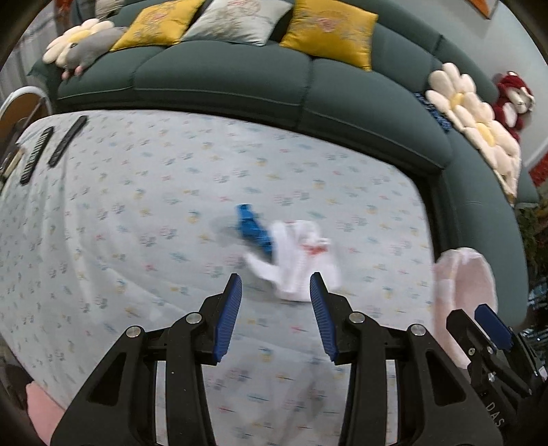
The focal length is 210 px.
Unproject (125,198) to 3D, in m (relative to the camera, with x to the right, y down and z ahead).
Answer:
(-0.222, -0.037, 0.256)

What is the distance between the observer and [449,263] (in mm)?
289

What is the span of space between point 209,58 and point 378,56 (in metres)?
0.860

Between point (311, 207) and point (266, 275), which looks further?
point (311, 207)

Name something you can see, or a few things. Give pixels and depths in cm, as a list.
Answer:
- white bag [298, 261]: 24.0 cm

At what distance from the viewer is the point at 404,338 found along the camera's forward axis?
6.7 cm

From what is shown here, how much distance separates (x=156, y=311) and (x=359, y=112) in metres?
0.779

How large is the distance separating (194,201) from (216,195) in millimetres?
32

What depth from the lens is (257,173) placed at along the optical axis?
315mm

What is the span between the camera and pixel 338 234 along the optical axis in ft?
0.958

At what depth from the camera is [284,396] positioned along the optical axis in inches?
7.26

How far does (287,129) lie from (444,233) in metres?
0.789

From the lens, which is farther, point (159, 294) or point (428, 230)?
point (428, 230)

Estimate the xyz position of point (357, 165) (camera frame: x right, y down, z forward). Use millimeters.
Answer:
(154, -108, 366)

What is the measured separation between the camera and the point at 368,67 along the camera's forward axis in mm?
725

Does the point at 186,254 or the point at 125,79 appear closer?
the point at 186,254

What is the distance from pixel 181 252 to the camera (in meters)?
0.242

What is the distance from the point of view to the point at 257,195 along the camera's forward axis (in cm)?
29.7
